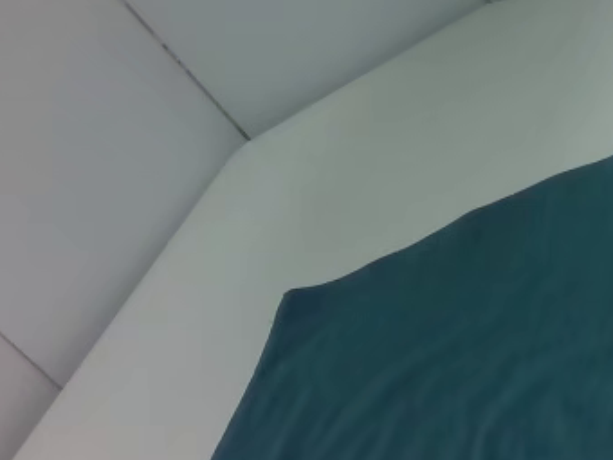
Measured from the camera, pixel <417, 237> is 30 inches away.
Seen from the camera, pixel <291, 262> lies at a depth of 35 inches.
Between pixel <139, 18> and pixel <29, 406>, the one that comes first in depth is pixel <29, 406>.
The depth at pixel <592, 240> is 23 inches.
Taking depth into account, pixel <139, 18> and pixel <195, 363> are 21 inches apart.
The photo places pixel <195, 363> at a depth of 34 inches.
